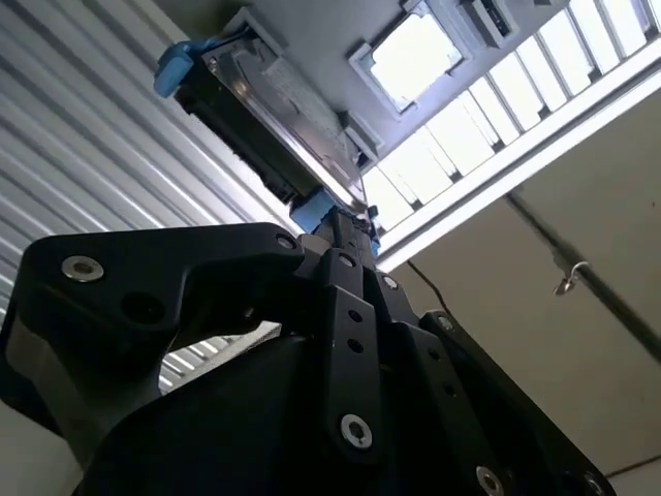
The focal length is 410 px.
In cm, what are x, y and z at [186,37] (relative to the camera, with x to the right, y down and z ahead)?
(-9.8, -14.4, 28.1)

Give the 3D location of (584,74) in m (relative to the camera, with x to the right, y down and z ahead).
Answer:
(0.186, -0.124, 0.294)

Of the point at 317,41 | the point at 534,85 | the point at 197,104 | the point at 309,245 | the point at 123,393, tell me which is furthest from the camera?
the point at 534,85

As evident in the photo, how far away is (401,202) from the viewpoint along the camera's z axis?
1.146ft

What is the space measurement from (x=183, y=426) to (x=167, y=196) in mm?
315

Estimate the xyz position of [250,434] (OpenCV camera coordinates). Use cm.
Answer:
(-1.2, 3.0, 6.5)

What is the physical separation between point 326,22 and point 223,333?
0.24 m

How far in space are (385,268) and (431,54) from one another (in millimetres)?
188

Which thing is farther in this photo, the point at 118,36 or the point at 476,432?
the point at 118,36

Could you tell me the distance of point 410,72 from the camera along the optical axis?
0.903ft

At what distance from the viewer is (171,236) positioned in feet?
0.30

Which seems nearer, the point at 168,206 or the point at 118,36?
the point at 118,36

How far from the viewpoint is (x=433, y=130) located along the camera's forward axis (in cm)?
31.6

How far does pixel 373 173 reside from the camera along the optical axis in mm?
335

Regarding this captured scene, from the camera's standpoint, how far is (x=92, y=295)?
0.07m

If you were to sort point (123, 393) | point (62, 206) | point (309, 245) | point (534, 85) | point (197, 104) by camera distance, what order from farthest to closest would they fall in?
1. point (62, 206)
2. point (534, 85)
3. point (197, 104)
4. point (309, 245)
5. point (123, 393)

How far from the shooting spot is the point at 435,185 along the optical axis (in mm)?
341

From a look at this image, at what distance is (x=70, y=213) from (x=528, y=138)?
1.269 feet

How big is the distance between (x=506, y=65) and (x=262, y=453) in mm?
310

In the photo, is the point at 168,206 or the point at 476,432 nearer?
the point at 476,432

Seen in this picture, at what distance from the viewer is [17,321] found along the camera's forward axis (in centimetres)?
6.8

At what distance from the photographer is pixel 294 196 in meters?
0.18

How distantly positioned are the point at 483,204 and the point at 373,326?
0.930 ft
